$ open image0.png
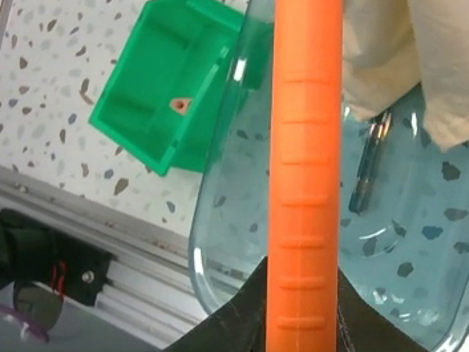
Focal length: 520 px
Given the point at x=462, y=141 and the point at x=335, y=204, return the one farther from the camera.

The point at x=462, y=141.

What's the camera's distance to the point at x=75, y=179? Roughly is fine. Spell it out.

Twenty-seven inches.

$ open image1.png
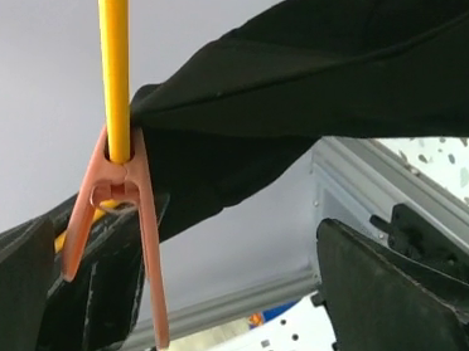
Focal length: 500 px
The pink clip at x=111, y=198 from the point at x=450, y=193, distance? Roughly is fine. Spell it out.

Eighteen inches.

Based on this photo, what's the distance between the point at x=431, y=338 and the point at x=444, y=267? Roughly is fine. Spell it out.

Nineteen inches.

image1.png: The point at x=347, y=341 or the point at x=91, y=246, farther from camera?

The point at x=91, y=246.

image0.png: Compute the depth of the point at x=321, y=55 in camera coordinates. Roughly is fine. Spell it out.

Three inches.

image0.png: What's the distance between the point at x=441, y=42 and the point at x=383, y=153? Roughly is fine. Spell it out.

Seven inches.

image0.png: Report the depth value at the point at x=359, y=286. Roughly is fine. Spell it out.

Nineteen inches.

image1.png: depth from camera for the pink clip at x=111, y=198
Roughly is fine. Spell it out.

Six inches.

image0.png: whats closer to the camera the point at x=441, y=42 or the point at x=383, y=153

The point at x=441, y=42.

